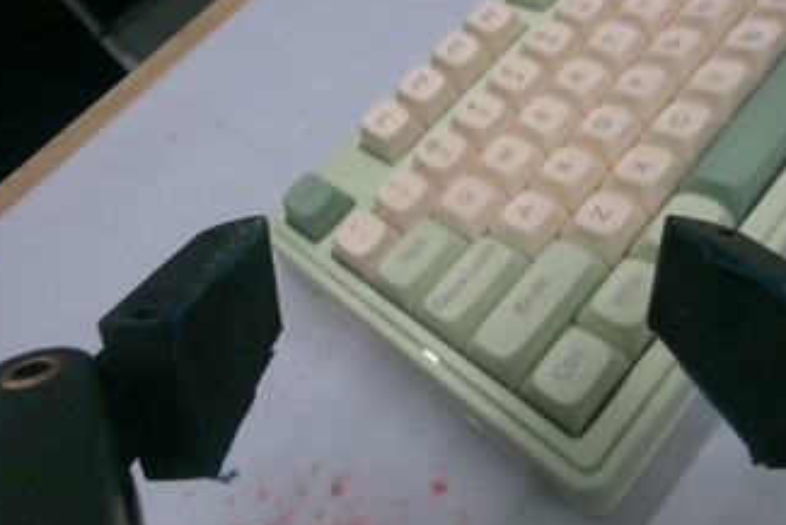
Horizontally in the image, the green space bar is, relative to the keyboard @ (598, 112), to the right.
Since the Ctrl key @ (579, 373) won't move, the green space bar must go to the left in the image to meet it.
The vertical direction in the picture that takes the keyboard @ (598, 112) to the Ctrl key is down.
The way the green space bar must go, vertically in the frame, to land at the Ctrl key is down.
